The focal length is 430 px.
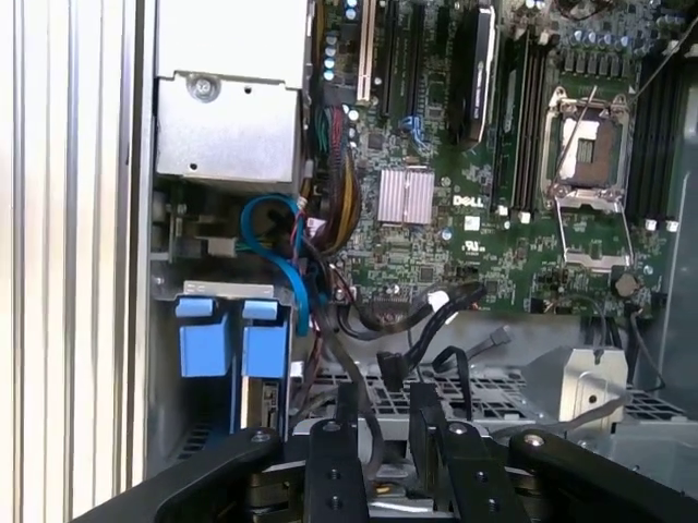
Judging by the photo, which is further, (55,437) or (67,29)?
(55,437)

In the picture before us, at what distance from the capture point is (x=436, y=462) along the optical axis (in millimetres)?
108

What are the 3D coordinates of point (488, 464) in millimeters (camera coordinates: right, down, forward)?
(30, 44, 94)

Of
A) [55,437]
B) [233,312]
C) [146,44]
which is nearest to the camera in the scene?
[146,44]

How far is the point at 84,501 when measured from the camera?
1.231ft

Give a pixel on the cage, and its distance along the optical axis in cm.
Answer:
(185, 284), 21.0 cm

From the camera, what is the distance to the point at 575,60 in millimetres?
352

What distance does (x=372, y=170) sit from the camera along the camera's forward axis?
34.8 cm

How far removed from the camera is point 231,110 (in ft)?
0.644

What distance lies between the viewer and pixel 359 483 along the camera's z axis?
0.287 ft

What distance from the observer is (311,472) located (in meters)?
0.092

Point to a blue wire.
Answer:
(285, 262)

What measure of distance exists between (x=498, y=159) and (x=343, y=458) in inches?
12.10

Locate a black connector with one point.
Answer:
(390,364)

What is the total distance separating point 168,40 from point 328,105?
10.6 centimetres

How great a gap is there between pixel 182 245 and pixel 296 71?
0.104m

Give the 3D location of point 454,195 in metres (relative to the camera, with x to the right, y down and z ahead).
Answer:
(0.086, -0.059, 0.357)

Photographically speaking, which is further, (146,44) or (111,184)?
(111,184)

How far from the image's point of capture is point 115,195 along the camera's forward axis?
0.353 meters

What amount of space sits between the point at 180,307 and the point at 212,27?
0.129 metres
